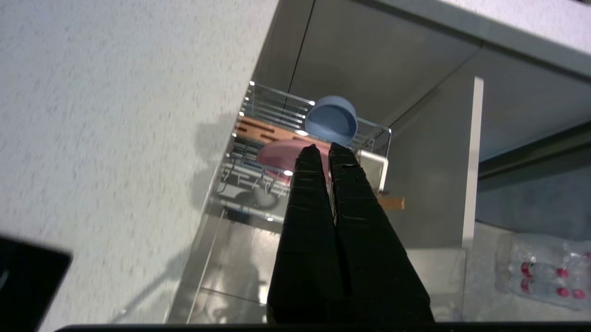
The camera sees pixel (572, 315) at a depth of 1174 mm.
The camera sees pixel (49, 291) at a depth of 272 mm.
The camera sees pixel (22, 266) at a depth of 272 mm.
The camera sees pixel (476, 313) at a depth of 1144 mm.
